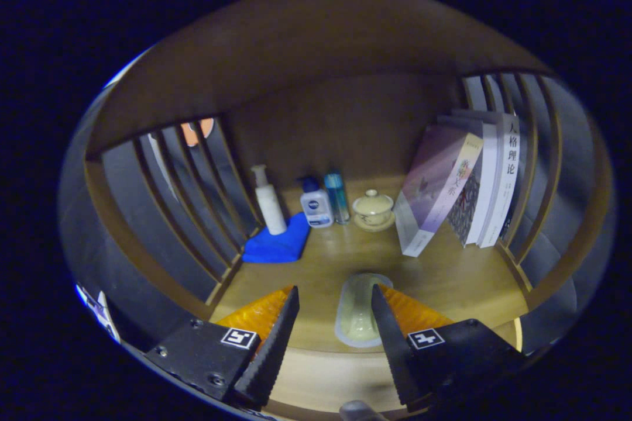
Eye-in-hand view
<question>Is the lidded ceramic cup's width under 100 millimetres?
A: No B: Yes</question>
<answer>B</answer>
